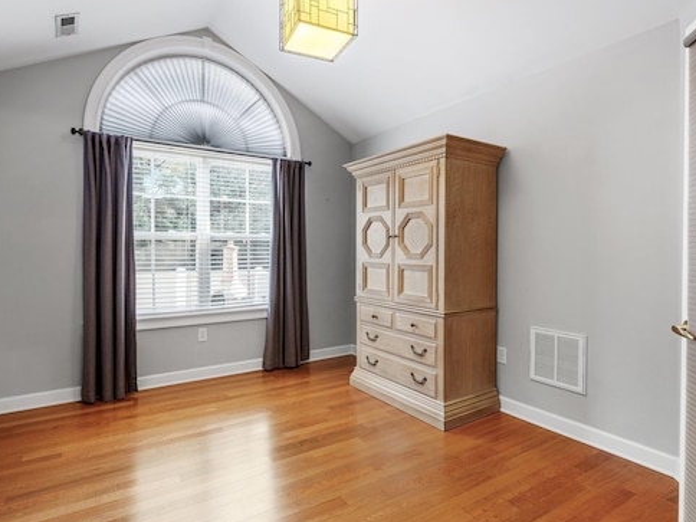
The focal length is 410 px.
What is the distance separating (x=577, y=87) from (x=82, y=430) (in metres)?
3.81

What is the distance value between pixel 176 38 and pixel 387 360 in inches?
128

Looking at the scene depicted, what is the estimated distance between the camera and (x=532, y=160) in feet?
9.20

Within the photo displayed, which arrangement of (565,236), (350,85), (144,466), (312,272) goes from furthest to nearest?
(312,272)
(350,85)
(565,236)
(144,466)

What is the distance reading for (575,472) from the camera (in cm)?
218

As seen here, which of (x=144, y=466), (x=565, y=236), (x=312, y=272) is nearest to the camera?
(x=144, y=466)

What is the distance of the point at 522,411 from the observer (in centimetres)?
287

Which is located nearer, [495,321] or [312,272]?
[495,321]

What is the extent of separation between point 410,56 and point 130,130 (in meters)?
2.37

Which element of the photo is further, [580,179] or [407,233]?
[407,233]

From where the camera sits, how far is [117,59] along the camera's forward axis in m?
3.22

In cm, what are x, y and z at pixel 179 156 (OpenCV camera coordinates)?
(-151, -94, 358)

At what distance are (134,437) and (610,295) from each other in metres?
2.99

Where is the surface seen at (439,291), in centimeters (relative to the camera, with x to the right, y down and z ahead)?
(61, 20, 277)

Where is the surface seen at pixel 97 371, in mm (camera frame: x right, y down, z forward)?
(-1964, 863, 3138)

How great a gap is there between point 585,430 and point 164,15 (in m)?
4.10

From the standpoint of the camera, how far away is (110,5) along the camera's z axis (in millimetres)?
2630

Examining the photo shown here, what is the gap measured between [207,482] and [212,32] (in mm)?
3621

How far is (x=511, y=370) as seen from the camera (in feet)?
9.71

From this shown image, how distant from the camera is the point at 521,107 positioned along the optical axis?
2860mm

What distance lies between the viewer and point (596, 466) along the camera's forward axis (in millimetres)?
2245

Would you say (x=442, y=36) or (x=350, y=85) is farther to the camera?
(x=350, y=85)

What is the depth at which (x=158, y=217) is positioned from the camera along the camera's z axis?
11.5 ft
